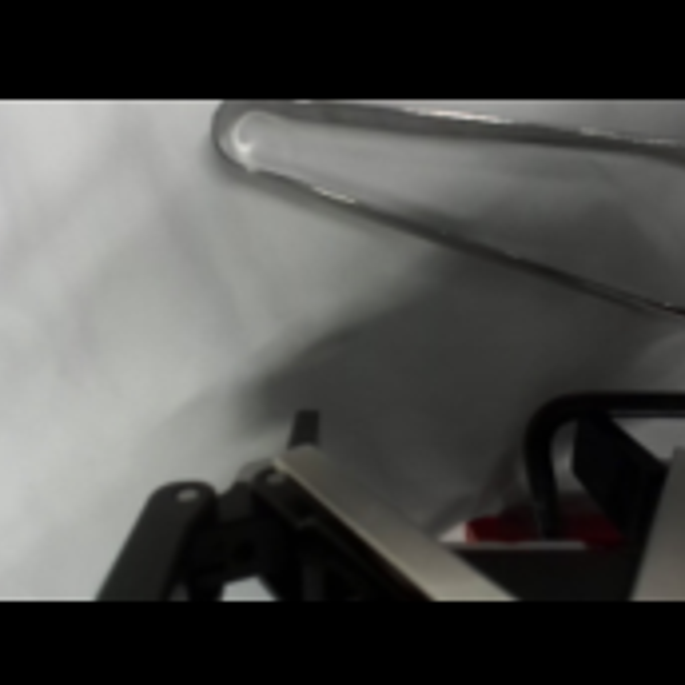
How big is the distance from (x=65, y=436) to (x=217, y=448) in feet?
0.178

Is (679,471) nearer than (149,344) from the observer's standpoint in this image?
Yes

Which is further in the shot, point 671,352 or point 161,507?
point 671,352

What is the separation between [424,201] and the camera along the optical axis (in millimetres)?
160

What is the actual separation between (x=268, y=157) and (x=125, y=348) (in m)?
0.082

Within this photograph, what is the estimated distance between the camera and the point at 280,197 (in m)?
0.159

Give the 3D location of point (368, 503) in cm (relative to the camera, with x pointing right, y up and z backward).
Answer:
(0.5, -3.2, -9.3)

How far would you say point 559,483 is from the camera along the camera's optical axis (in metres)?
0.186

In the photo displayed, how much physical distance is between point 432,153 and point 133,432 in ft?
0.470

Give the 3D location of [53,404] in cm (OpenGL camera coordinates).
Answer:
(-10.3, -2.2, -17.4)

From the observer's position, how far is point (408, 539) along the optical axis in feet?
0.274

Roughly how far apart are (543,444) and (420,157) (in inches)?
4.19

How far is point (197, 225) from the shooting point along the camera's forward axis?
16.0 centimetres

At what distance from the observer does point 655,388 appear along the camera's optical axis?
183 millimetres

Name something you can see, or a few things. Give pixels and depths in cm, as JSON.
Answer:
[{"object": "black loop handle", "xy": [651, 428], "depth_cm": 18.2}]

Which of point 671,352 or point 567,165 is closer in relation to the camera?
point 567,165

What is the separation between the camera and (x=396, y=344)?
0.570ft

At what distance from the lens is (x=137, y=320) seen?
6.59 inches
